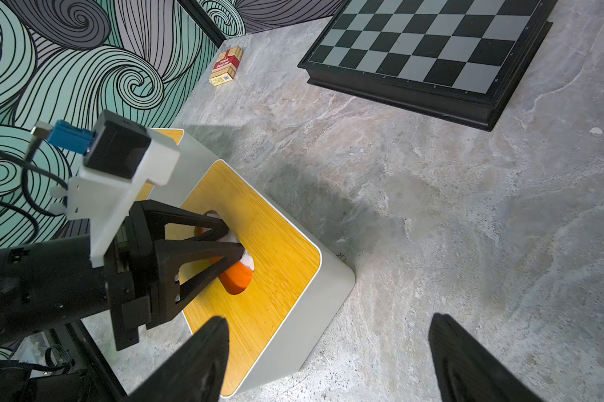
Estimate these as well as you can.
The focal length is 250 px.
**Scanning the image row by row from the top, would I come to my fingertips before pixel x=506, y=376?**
Yes.

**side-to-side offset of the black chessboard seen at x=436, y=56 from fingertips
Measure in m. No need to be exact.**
0.13 m to the right, approximately.

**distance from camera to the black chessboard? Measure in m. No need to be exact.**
It's about 0.30 m away.

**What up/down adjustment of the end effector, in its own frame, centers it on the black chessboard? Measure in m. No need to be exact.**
Should be 0.09 m up.

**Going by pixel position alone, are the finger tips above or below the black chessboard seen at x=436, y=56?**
The finger tips appear below the black chessboard seen at x=436, y=56 in the image.

